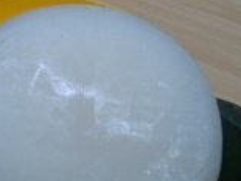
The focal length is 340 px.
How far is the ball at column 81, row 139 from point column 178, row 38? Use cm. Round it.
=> 21 cm or so.
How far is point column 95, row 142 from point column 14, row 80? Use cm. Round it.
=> 2 cm or so.
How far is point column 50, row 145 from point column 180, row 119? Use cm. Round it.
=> 3 cm or so.
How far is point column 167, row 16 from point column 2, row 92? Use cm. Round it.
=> 23 cm or so.
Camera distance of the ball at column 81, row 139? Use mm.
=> Roughly 68 mm.
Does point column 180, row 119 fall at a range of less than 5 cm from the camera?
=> No.
